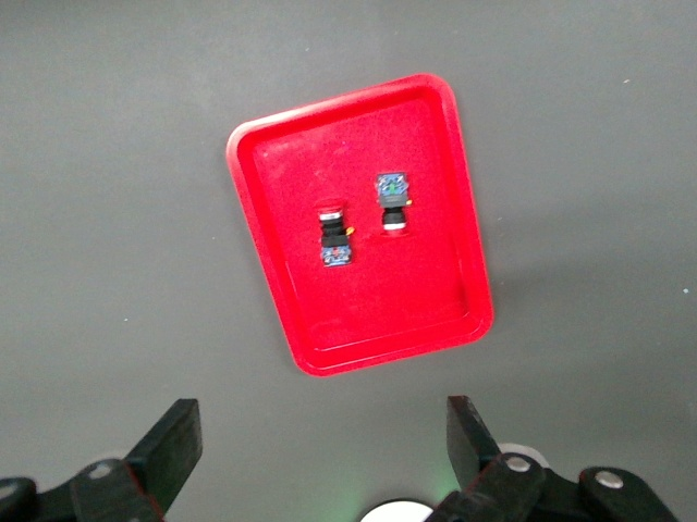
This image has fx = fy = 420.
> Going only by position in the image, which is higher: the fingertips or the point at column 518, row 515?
The fingertips are higher in the image.
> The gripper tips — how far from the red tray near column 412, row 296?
16.0 in, roughly.
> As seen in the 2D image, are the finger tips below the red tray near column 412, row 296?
Yes.
